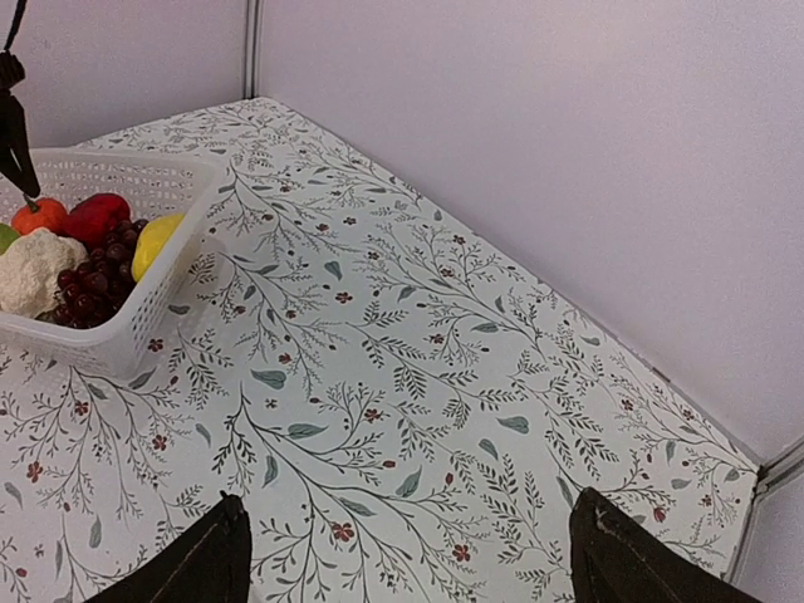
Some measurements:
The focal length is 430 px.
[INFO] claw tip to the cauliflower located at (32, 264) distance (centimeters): 42.6
